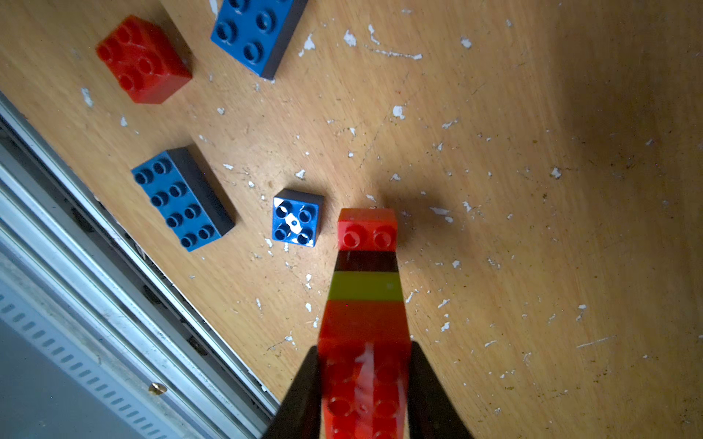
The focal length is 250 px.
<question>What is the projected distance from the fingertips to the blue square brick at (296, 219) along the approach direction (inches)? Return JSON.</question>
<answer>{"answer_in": 3.4}</answer>
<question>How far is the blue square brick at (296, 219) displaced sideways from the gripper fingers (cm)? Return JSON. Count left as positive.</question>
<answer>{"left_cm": 4.2}</answer>
